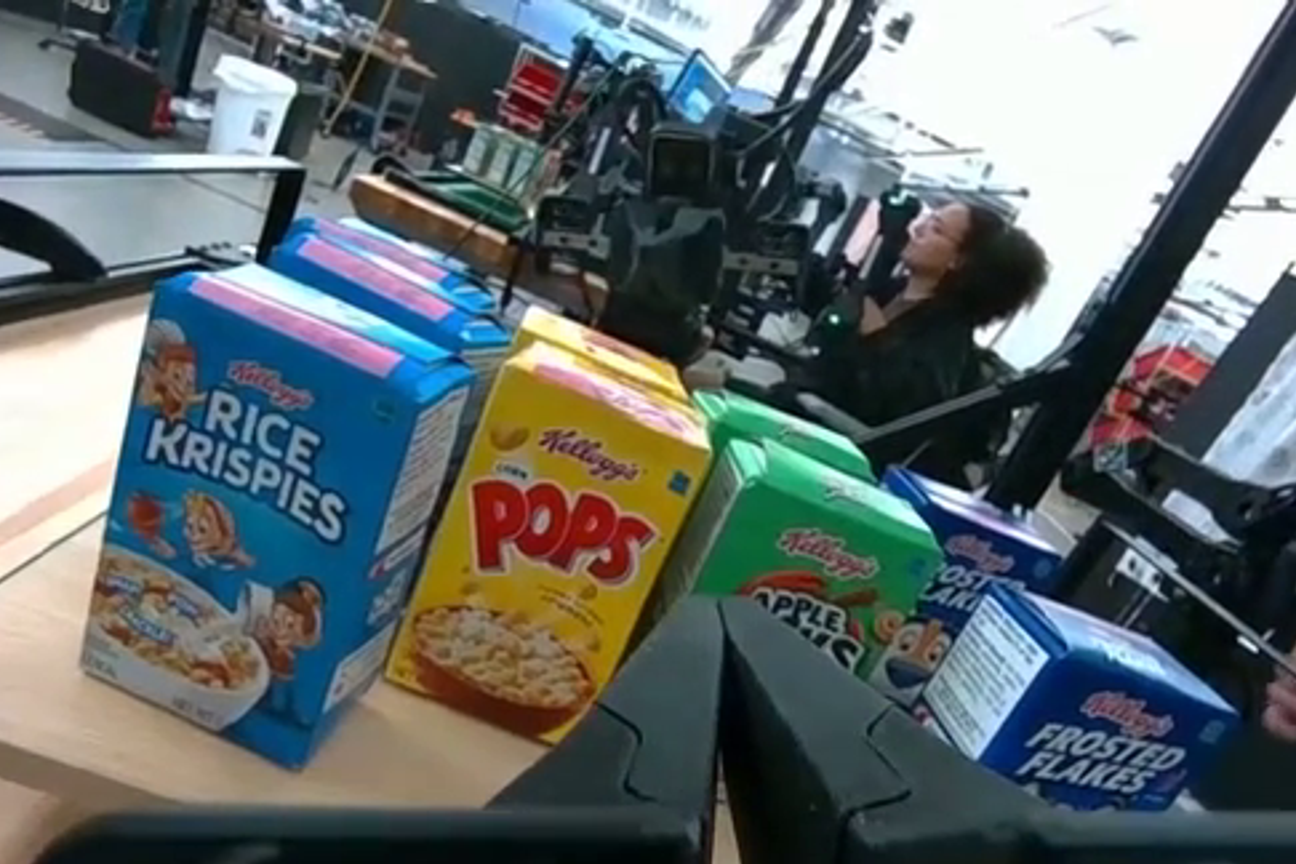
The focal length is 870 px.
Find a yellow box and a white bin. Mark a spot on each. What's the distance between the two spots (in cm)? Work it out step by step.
Yellow box: at (590, 452), depth: about 27.6 cm
White bin: at (257, 92), depth: about 487.7 cm
Gap across the image: about 313.5 cm
Depth gap = 487.7 - 27.6 = 460.1 cm
Total distance = sqrt(gap across the image^2 + depth gap^2) = sqrt(313.5^2 + 460.1^2) = 556.8 cm
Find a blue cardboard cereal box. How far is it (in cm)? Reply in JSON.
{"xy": [300, 401], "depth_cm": 21.3}
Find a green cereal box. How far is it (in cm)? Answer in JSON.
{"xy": [804, 542], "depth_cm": 27.9}
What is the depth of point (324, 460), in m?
0.217
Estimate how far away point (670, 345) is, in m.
0.712
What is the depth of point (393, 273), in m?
0.282
